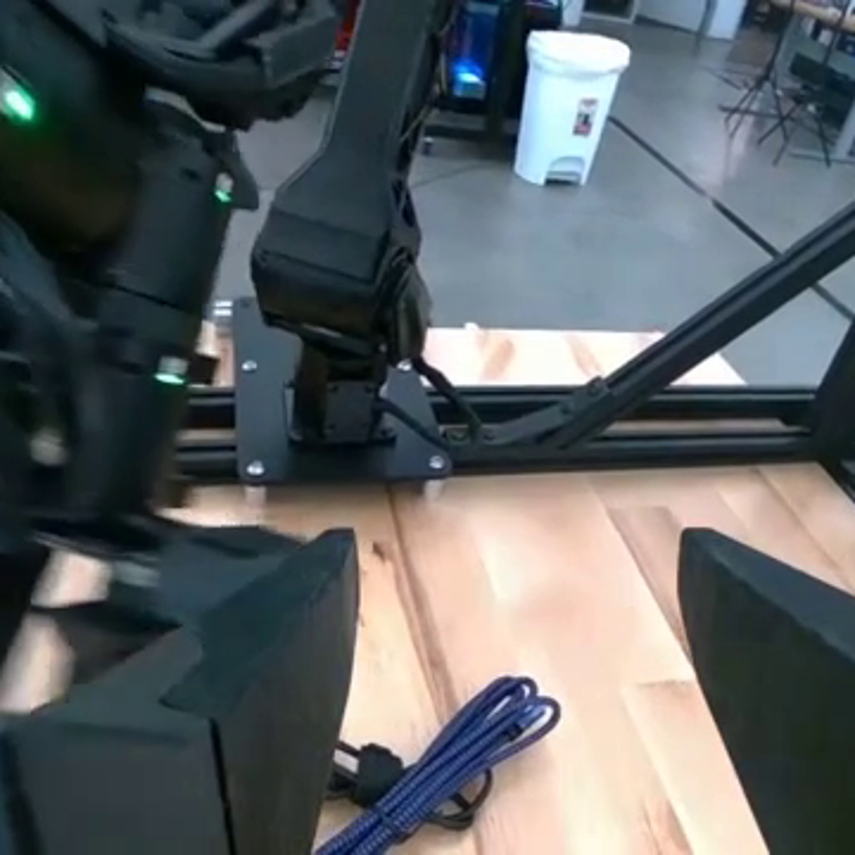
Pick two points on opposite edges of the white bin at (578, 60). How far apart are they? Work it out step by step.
Real size ≈ 37.0 cm
Edge pixels: (523, 104), (606, 113)
Apparent size = √((606 − 523)² + (113 − 104)²) = 83 px
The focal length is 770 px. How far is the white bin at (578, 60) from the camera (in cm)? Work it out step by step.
Depth = focal length × real size / apparent size = 770 × 37.0 / 83 = 343.3 cm
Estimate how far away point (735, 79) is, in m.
5.103
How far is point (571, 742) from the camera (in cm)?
35.6
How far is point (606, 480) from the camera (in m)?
0.519
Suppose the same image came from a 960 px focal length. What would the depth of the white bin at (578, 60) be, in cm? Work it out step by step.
Depth = focal length × real size / apparent size = 960 × 37.0 / 83 = 428.0 cm
